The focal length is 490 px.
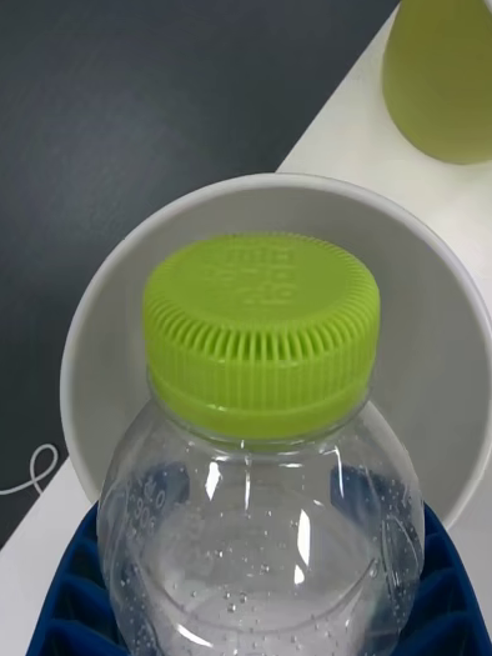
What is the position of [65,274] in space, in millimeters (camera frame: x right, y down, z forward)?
(-436, -130, 1197)

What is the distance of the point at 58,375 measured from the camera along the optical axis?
4.026 feet

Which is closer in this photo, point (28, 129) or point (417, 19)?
point (417, 19)

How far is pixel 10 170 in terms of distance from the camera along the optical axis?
3.855ft

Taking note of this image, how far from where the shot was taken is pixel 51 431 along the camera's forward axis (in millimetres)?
1243

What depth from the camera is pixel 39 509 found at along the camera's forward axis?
1.572ft

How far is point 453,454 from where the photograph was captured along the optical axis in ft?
0.823

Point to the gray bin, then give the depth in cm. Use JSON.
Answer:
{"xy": [466, 345], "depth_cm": 24.3}

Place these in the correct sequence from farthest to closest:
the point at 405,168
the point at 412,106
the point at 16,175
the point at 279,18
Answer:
the point at 16,175 > the point at 279,18 > the point at 405,168 > the point at 412,106

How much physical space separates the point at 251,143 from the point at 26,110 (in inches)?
21.10

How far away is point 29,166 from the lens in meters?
1.172

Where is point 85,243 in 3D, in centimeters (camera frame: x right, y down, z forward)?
(-38.4, -20.4, 118.6)

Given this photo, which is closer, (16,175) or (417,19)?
(417,19)

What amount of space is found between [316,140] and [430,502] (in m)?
0.322

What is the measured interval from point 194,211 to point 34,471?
1.219 meters

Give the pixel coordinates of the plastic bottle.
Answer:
(259, 520)

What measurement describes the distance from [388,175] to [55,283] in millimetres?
964

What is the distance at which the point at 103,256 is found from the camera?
1.188m

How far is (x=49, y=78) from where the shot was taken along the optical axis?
1.146 meters
